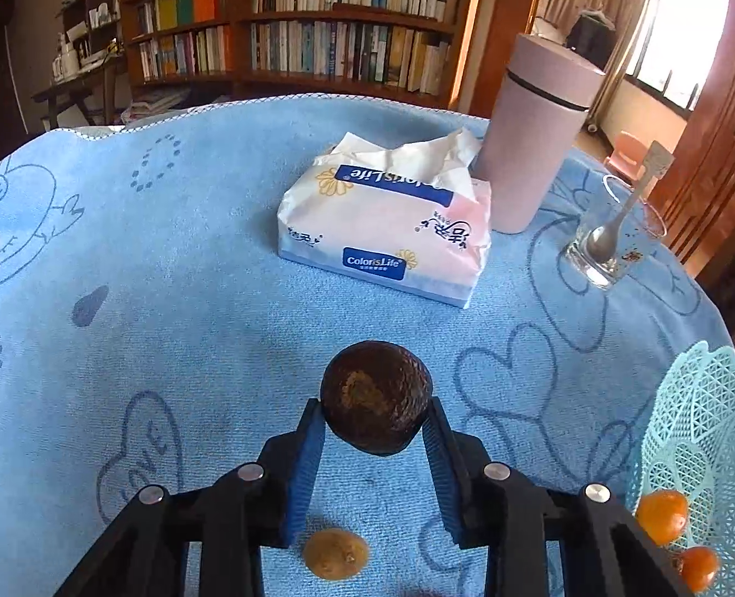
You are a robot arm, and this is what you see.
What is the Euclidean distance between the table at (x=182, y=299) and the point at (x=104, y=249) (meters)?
0.104 m.
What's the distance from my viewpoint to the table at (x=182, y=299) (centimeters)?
19.6 cm.
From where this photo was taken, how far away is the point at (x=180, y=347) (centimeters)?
17.7 cm.
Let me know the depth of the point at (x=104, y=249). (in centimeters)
21.4 cm.
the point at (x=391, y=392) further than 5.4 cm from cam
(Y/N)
Y.
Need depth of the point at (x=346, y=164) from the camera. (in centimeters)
20.6 cm.
